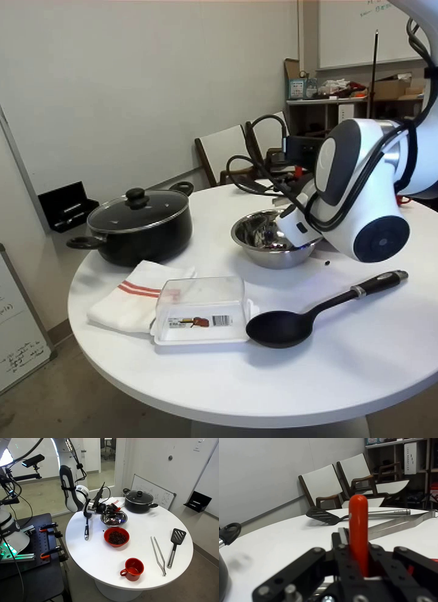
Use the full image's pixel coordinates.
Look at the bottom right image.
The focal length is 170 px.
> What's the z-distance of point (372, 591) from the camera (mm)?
79 mm
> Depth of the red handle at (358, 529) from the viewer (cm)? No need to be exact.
12 cm
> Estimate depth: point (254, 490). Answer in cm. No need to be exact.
130 cm
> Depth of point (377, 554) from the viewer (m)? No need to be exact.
0.12 m
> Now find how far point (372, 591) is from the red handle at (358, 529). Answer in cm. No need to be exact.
5 cm
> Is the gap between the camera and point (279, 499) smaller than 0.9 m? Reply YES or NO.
NO
